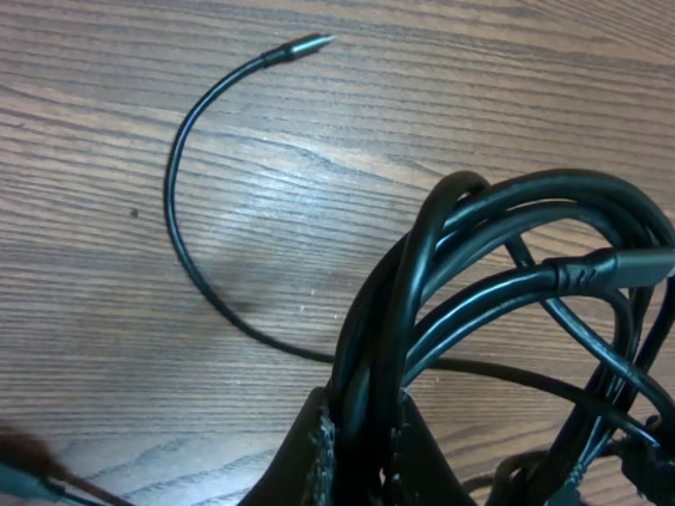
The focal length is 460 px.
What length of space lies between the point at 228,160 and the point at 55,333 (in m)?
0.116

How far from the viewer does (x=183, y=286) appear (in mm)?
238

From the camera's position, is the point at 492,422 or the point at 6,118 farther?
the point at 492,422

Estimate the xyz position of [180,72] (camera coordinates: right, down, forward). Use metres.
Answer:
(-0.079, -0.092, 0.237)

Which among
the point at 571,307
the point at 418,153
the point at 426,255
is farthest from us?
the point at 571,307

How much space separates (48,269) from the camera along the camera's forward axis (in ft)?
0.726

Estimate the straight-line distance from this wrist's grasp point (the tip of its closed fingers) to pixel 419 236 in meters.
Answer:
0.039

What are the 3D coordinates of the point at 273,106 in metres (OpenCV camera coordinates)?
(-0.034, -0.080, 0.251)

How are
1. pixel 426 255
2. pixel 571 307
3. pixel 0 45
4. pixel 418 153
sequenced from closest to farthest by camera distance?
pixel 426 255
pixel 0 45
pixel 418 153
pixel 571 307

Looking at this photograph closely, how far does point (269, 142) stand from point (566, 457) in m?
0.200

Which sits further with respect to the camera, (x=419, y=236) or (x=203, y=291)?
(x=203, y=291)

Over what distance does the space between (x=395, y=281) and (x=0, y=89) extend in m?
0.224

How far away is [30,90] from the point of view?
8.61 inches

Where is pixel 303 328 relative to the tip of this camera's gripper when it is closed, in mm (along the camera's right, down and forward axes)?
(-25, 8, 162)

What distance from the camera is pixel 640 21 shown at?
0.333m

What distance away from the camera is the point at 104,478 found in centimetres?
22.8

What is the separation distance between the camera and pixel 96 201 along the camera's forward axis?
22.7 centimetres

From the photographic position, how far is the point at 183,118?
23.8cm

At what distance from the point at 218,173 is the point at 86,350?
10.7 cm

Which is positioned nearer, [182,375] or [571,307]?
[182,375]

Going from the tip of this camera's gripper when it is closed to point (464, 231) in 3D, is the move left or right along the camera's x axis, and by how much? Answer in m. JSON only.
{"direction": "right", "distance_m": 0.020}

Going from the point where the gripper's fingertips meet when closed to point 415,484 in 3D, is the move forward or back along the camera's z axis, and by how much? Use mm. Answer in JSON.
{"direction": "back", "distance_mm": 36}

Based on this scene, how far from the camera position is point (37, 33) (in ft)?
0.720

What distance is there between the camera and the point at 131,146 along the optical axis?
0.758 feet

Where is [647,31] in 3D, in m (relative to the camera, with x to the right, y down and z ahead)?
(0.241, -0.172, 0.336)

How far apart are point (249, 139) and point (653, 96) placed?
0.313m

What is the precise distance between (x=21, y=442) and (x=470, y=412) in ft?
0.793
